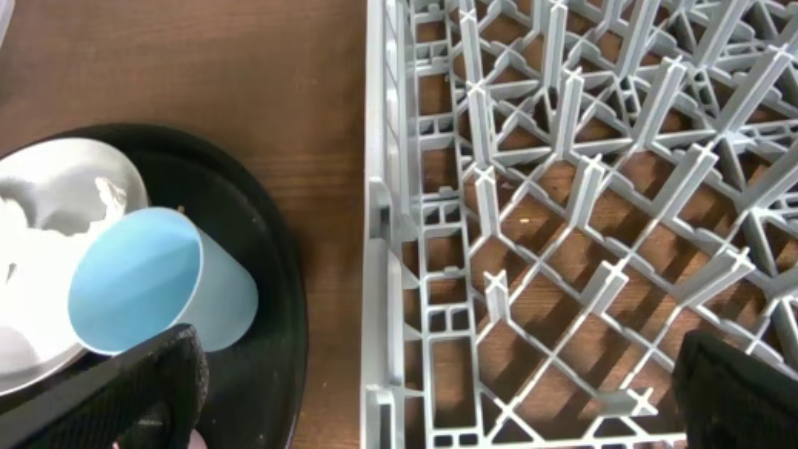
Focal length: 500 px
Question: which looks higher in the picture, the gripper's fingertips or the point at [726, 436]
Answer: In the picture, the gripper's fingertips appear higher than the point at [726, 436].

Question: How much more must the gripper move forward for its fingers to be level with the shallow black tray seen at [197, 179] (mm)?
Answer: 272 millimeters from the fingertips.

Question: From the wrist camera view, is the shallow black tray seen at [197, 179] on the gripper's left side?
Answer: Yes.

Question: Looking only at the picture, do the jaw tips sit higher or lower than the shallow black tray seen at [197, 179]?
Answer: The jaw tips are lower in the picture.

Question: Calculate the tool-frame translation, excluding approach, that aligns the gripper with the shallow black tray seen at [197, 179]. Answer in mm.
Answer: It's 186 millimeters to the left and 93 millimeters down.

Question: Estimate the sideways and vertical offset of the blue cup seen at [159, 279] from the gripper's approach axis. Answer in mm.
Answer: The sideways and vertical offset from the gripper's axis to the blue cup seen at [159, 279] is 173 millimeters to the left and 117 millimeters down.

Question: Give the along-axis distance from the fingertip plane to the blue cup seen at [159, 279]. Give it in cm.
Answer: 17.8 centimeters more.

